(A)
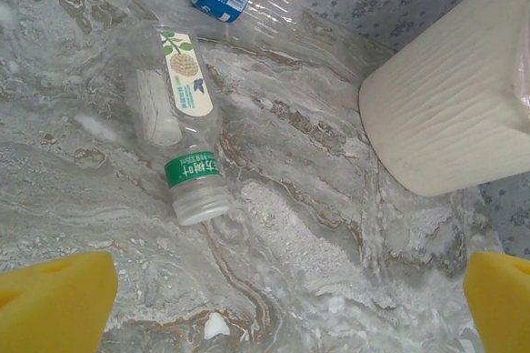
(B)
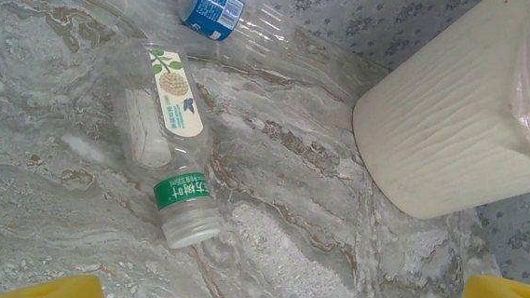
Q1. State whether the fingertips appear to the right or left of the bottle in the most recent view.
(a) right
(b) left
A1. a

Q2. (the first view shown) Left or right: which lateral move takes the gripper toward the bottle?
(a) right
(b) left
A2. b

